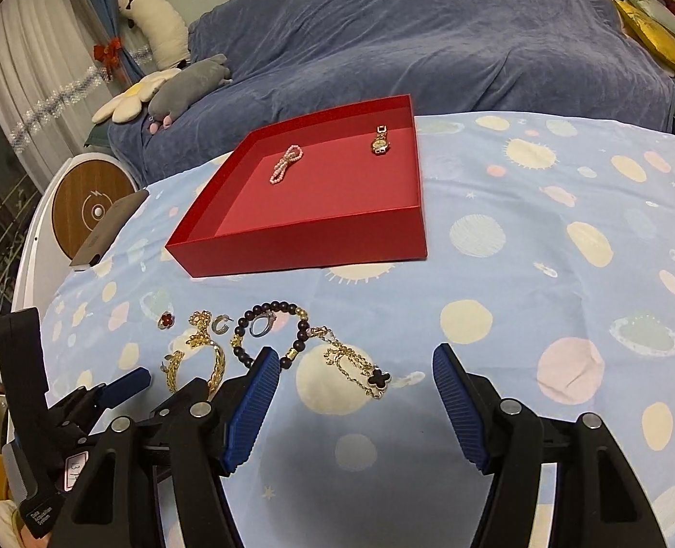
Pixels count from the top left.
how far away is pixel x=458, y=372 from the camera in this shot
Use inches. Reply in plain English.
Along the camera's viewing axis, pixel x=458, y=372 is 3.6 in out.

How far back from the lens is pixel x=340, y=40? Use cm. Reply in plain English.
The distance from the camera to pixel x=340, y=40 is 89.1 cm.

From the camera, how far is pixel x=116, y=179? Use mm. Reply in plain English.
From the viewpoint of this photo, pixel x=116, y=179 is 976 mm away.

